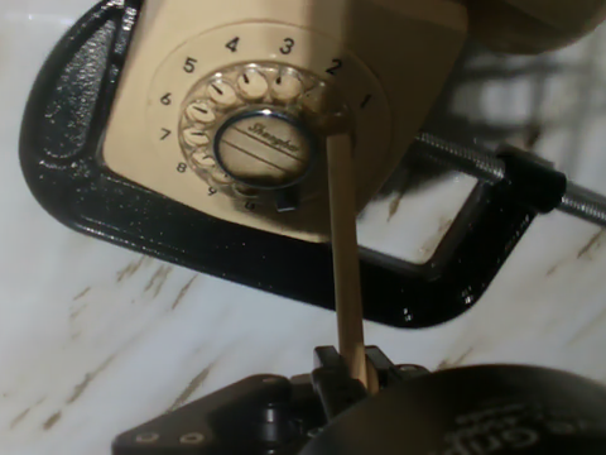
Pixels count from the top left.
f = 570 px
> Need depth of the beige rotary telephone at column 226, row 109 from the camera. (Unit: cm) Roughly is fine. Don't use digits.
twenty-four centimetres
